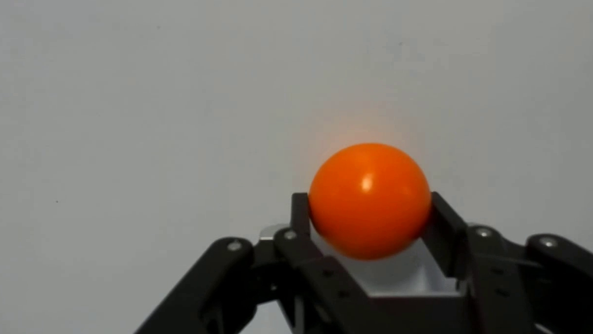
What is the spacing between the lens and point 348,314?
7.9cm

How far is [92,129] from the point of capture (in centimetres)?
18.4

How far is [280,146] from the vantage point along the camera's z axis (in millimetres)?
175

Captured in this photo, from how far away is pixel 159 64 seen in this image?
165mm

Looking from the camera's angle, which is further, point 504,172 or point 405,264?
point 405,264

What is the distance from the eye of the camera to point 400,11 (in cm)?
14.4

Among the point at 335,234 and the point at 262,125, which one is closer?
the point at 335,234

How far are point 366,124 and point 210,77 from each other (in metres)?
0.075

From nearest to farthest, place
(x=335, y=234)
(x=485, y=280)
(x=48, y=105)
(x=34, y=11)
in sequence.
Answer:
(x=485, y=280)
(x=335, y=234)
(x=34, y=11)
(x=48, y=105)

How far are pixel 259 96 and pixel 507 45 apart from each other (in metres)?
0.106

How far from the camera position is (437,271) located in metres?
0.197

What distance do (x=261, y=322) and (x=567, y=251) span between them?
17.6 cm

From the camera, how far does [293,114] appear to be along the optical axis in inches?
6.60

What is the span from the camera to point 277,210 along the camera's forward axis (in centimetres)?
19.2

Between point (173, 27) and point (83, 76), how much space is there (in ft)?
0.172

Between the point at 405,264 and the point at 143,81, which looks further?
the point at 405,264

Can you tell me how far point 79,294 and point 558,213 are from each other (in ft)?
0.935

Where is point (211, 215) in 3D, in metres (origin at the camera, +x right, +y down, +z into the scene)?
(-0.047, 0.027, 0.198)

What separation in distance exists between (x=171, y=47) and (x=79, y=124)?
0.066 m

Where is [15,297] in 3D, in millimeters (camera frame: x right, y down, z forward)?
(-189, 88, 245)

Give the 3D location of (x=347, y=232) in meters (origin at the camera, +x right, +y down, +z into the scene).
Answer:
(0.019, 0.025, 0.137)

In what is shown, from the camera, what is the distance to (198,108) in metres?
0.172

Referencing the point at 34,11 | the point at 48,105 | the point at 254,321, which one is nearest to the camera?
the point at 34,11
